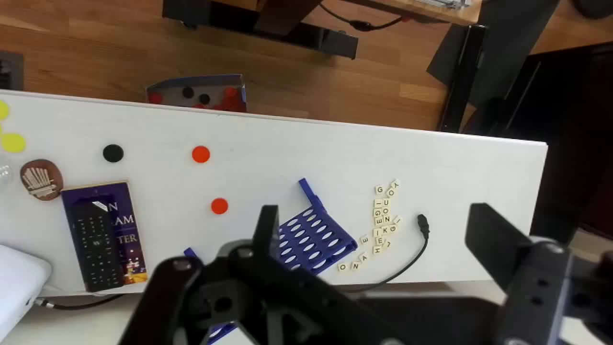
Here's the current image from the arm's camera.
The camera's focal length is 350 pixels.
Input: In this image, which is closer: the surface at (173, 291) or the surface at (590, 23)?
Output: That would be the surface at (173, 291).
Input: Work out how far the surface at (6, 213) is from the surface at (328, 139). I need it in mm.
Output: They're about 583 millimeters apart.
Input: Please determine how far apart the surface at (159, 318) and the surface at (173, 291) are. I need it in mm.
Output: Just about 11 millimeters.
